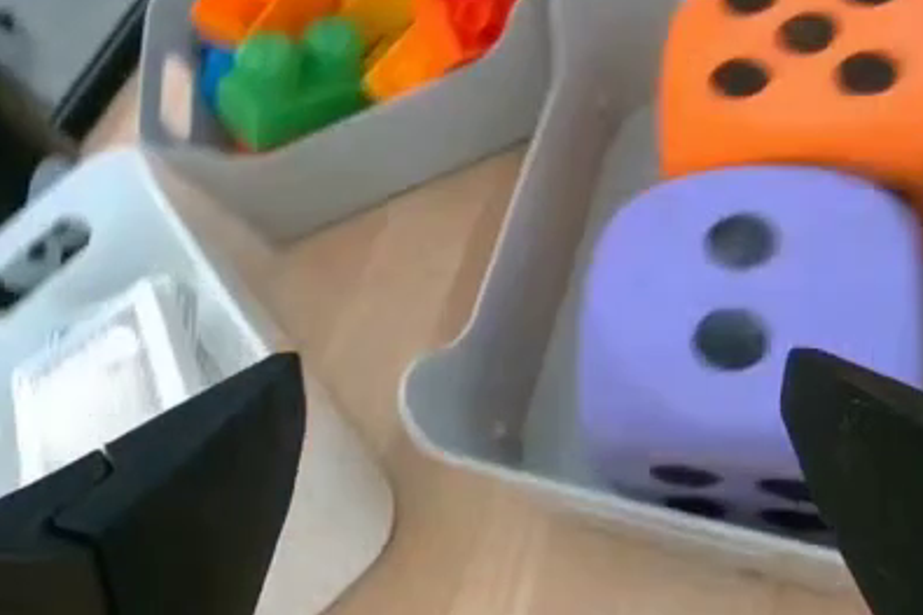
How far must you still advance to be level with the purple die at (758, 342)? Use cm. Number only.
6.0

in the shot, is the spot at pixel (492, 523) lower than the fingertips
yes

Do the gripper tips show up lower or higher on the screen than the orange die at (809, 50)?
lower

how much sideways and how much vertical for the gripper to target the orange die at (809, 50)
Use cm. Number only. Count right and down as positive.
[8.6, -3.4]

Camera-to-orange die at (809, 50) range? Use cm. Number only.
21.4

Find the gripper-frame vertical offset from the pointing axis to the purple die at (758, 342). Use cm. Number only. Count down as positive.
2.6

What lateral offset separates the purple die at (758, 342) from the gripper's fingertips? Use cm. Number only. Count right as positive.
5.6

